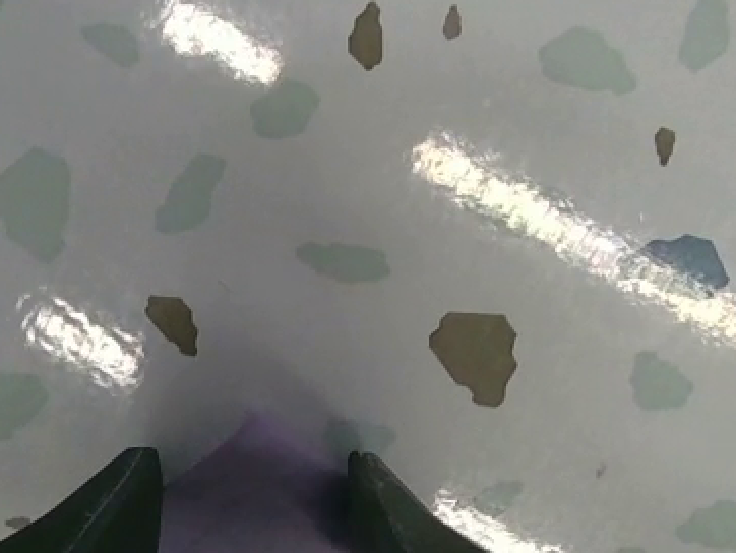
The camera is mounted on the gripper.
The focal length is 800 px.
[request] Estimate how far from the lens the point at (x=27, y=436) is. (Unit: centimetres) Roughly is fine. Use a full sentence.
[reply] The point at (x=27, y=436) has a depth from the camera of 14 centimetres.
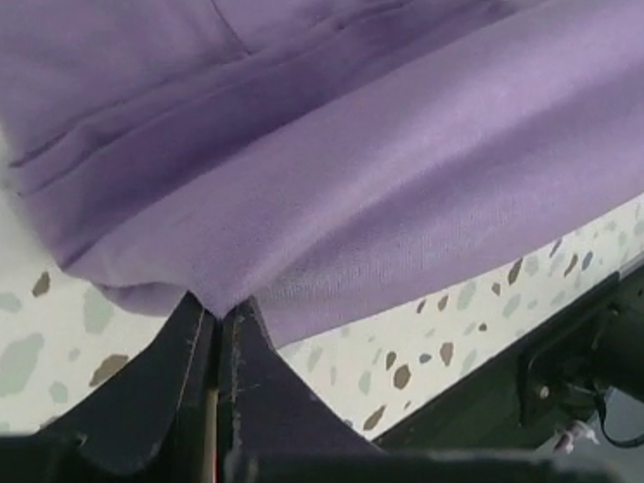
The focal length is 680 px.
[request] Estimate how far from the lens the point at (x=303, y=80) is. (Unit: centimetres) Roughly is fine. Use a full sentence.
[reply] The point at (x=303, y=80) has a depth from the camera of 28 centimetres.
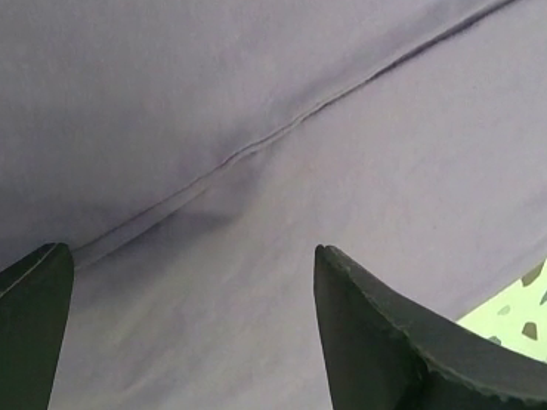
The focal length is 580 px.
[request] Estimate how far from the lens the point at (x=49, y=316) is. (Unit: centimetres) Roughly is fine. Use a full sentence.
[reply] The point at (x=49, y=316) has a depth from the camera of 13 centimetres.
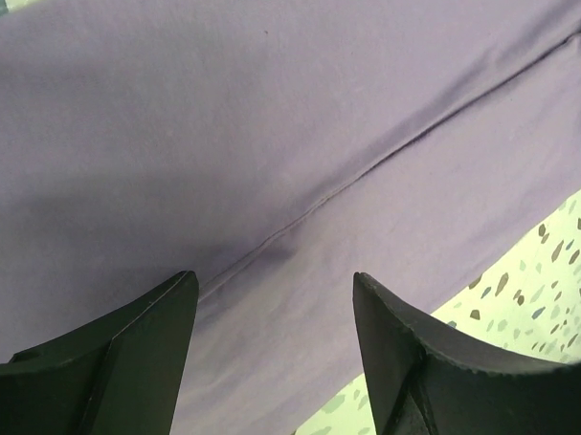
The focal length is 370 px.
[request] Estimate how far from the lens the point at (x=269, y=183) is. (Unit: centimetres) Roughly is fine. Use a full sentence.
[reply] The point at (x=269, y=183) has a depth from the camera of 16 centimetres.
